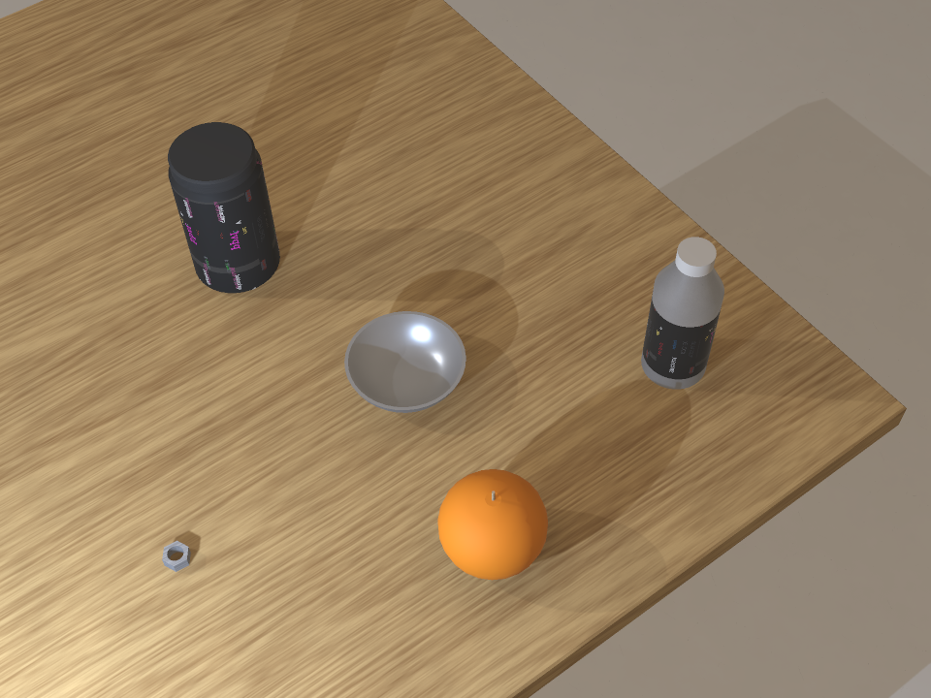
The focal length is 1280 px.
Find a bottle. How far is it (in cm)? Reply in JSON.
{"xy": [683, 316], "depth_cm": 100.9}
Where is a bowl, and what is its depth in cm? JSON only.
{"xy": [404, 362], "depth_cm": 110.5}
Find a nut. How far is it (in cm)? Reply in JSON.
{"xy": [173, 550], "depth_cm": 100.1}
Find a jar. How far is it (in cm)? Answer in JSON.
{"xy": [224, 206], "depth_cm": 105.9}
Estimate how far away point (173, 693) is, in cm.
93.8
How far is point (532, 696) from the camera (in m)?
1.593
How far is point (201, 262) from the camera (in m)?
1.126
